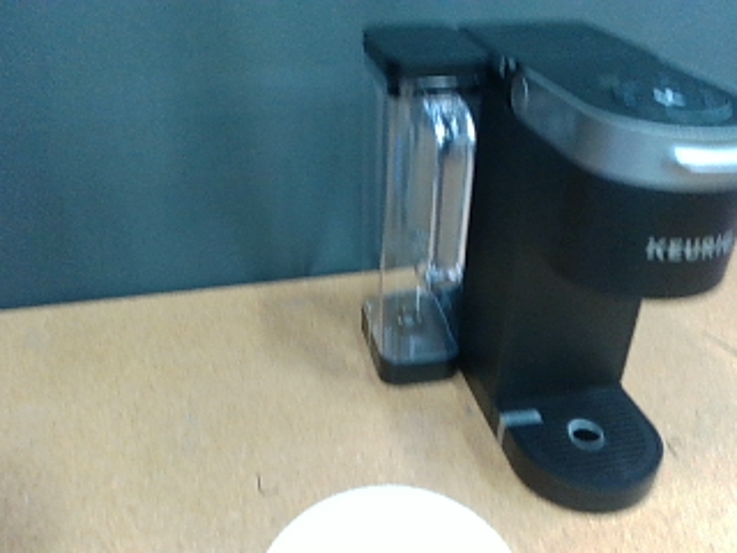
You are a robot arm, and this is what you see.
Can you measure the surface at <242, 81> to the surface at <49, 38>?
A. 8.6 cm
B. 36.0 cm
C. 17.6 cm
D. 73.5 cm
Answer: C.
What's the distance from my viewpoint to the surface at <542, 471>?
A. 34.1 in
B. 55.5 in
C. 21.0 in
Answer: C.
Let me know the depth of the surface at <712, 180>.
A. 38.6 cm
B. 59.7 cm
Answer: A.
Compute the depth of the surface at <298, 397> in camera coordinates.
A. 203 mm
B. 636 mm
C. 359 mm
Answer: B.
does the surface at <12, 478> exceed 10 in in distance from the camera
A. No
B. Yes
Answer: B.
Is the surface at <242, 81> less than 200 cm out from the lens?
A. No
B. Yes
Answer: B.
